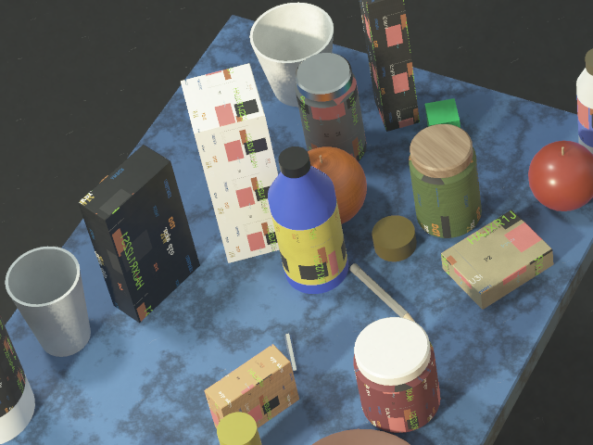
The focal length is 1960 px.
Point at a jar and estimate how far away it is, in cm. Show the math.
Location: (445, 181)
Endpoints: (438, 124), (451, 237)
Size in pixels = √((451 - 438)² + (237 - 124)²) = 114 px
Real size ≈ 12.2 cm
Distance from the camera = focal length × real size / size in pixels = 1960 × 12.2 / 114 = 209.8 cm
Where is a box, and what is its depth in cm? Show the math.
Location: (234, 158)
Endpoints: (204, 172), (273, 154)
Size in pixels = √((273 - 204)² + (172 - 154)²) = 71 px
Real size ≈ 7.0 cm
Distance from the camera = focal length × real size / size in pixels = 1960 × 7.0 / 71 = 193.2 cm
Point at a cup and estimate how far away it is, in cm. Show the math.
Location: (51, 298)
Endpoints: (37, 247), (56, 355)
Size in pixels = √((56 - 37)² + (355 - 247)²) = 110 px
Real size ≈ 11.4 cm
Distance from the camera = focal length × real size / size in pixels = 1960 × 11.4 / 110 = 203.1 cm
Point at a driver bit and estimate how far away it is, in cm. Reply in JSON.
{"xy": [291, 352], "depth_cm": 195.5}
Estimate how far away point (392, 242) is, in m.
2.007
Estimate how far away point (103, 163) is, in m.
2.999
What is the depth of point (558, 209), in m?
2.009
